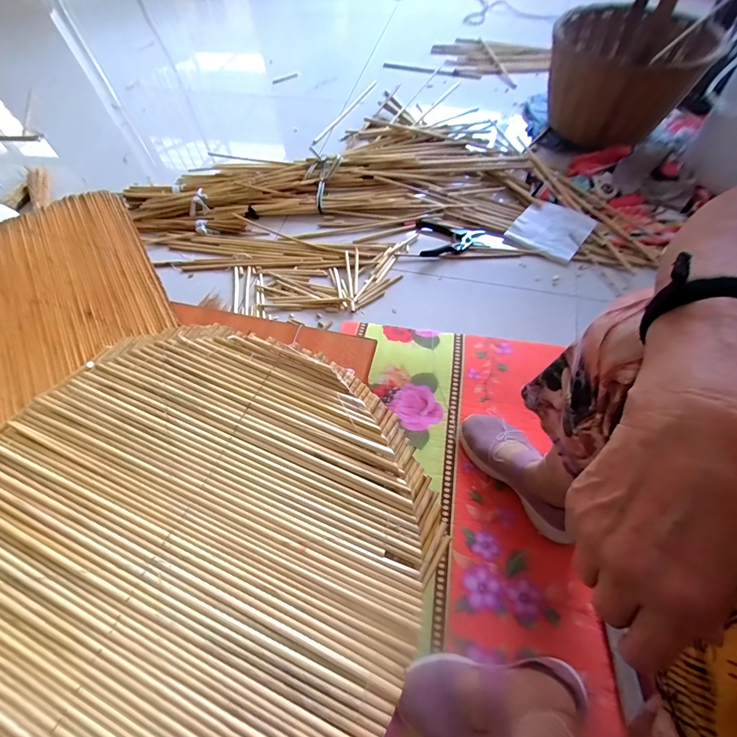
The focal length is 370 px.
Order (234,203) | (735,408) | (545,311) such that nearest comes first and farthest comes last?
(735,408) → (545,311) → (234,203)

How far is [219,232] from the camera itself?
3.485 feet

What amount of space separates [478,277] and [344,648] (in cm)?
85.5

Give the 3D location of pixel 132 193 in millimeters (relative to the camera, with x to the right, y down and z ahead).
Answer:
(-693, -512, 1091)

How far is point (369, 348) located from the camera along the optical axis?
58.4cm

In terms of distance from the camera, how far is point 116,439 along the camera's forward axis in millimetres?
487

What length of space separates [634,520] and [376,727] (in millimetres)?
341

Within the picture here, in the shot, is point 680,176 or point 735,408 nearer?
point 735,408

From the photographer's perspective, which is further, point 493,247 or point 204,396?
point 493,247

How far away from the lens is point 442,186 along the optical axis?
1162 millimetres

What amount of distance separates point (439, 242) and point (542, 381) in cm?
68.4

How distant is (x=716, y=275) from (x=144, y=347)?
2.064 feet

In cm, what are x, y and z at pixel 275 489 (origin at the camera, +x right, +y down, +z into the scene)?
(-11.4, 14.8, 45.7)

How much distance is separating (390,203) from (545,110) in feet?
3.088

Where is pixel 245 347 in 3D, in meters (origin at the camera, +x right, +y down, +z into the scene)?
(-0.178, -0.031, 0.538)

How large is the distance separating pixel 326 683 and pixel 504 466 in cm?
42.0

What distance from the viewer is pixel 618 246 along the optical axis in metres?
1.058

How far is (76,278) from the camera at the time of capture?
662 millimetres

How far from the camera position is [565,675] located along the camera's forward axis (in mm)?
496

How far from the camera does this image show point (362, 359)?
1.897ft

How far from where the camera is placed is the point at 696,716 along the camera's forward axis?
0.286 meters

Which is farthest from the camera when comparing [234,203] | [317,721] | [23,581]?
[234,203]
